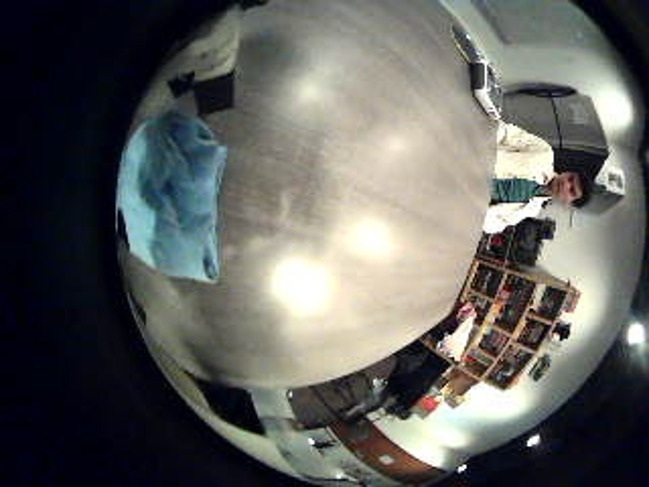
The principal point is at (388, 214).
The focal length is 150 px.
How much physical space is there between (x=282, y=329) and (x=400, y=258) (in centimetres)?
19.8

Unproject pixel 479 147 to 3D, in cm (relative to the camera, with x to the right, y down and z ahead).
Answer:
(25.9, -19.2, 37.4)

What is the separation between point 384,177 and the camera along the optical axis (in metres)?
0.19

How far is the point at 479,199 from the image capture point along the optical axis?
0.42 m

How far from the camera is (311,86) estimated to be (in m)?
0.12

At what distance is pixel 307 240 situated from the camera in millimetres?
147

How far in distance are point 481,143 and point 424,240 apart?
35.0cm

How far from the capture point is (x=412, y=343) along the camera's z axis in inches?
64.02

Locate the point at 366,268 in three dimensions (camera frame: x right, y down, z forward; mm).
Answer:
(-32, 74, 200)

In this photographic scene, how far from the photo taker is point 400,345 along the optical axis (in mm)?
302

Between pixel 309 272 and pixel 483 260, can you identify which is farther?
pixel 483 260

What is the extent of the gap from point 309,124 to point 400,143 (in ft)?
0.40

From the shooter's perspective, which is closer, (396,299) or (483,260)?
(396,299)

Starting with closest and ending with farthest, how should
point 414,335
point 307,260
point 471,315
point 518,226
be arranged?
point 307,260
point 414,335
point 471,315
point 518,226

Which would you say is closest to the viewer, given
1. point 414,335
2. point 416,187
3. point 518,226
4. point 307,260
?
point 307,260

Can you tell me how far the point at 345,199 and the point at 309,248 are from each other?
0.07 metres

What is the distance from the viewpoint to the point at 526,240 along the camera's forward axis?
1461mm

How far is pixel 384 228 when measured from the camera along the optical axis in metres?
0.21

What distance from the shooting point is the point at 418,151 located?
225mm

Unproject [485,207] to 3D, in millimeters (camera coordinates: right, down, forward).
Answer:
(331, -22, 469)

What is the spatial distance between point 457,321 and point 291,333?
1452 mm

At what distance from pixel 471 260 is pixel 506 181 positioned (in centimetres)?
51.3

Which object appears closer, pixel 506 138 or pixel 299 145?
pixel 299 145
